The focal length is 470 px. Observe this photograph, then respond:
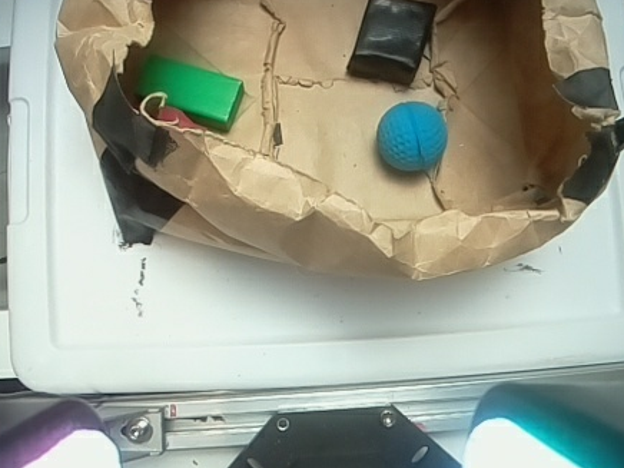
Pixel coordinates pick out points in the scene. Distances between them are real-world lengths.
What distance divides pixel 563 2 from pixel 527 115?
98 millimetres

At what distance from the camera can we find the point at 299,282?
0.284m

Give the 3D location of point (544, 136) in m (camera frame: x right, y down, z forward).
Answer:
(0.133, -0.056, 0.277)

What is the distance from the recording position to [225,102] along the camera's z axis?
0.285 metres

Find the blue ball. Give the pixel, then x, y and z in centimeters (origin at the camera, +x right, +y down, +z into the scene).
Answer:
(412, 135), at (5.7, -5.6, 27.2)

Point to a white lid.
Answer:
(344,327)

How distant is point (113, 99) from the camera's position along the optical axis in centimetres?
17.5

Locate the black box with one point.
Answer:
(392, 37)

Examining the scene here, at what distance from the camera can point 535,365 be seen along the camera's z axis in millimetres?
286

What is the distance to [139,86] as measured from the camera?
11.33 inches

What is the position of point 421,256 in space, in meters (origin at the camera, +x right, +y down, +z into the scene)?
(0.043, 0.009, 0.187)

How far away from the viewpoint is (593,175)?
0.187 meters

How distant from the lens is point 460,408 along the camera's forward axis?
282mm

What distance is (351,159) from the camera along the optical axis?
0.297 m
